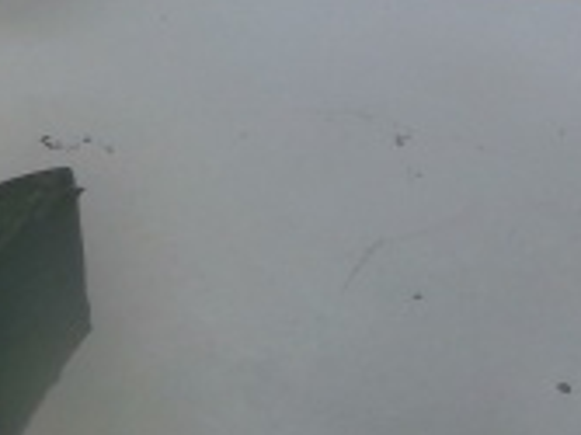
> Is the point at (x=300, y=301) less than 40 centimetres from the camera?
Yes
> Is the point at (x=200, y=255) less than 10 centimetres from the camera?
No
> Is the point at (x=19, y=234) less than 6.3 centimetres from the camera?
No
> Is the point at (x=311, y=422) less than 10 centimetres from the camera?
No
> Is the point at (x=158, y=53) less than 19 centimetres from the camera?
No
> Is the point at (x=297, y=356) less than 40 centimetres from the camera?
Yes
